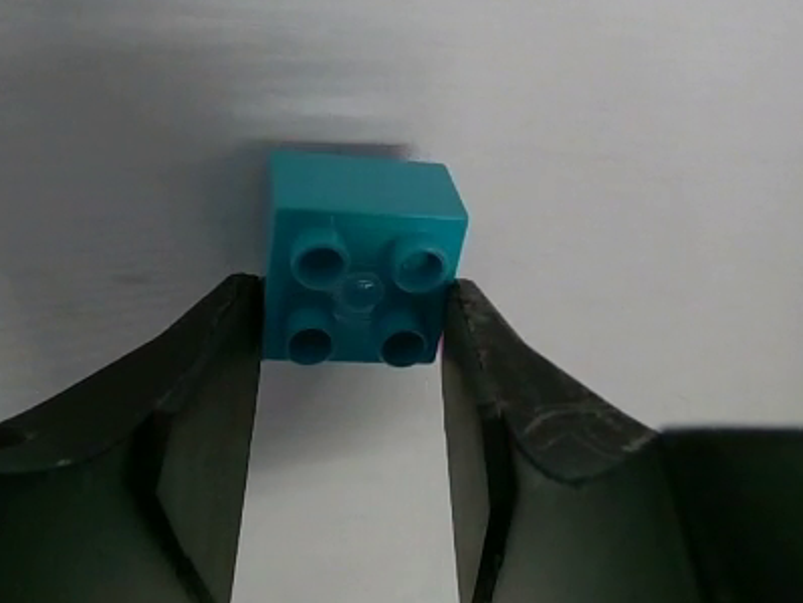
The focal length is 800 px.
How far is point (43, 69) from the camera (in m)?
0.123
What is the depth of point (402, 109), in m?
0.150
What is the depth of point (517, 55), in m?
0.154
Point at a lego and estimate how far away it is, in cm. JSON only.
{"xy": [366, 228], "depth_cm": 12.4}
